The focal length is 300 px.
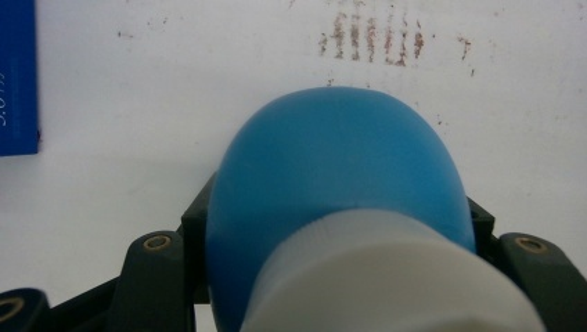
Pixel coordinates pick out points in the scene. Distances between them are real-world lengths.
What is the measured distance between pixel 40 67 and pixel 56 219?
10.6cm

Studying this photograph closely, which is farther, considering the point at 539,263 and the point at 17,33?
the point at 17,33

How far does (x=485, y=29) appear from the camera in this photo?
8.16 inches

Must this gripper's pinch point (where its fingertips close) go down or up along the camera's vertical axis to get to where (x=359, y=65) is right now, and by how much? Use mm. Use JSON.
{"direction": "up", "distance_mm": 77}

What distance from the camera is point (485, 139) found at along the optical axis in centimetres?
21.7

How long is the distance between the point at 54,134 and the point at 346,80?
8.13 inches

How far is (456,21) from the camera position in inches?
8.11

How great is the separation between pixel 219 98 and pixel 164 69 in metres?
0.04

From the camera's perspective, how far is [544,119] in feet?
0.71

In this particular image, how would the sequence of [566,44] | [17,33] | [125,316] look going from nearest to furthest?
[125,316]
[17,33]
[566,44]

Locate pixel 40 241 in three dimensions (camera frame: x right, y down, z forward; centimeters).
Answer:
(-18.3, 5.4, 21.6)

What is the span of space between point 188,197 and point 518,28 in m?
0.26

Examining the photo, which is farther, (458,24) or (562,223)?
(562,223)

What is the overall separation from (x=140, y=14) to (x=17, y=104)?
0.10 meters

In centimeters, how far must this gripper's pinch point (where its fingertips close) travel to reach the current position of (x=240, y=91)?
12.1

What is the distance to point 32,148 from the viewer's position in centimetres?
20.0

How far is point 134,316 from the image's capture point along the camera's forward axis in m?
0.06

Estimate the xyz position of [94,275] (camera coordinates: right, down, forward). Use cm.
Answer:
(-14.7, 8.1, 22.1)

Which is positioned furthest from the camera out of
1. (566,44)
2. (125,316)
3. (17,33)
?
(566,44)

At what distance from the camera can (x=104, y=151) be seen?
21.0cm

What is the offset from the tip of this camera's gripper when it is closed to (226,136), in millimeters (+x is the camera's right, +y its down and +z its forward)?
(-57, -29, 98)

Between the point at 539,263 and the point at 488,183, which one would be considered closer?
the point at 539,263

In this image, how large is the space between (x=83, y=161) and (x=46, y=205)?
43 millimetres

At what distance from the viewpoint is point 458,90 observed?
212 millimetres

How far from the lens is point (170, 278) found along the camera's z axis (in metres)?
0.07

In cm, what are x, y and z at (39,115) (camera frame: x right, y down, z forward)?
(-17.4, -3.5, 20.4)

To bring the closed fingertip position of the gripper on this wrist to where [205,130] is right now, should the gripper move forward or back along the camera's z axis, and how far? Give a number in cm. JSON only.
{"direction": "forward", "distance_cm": 9.7}
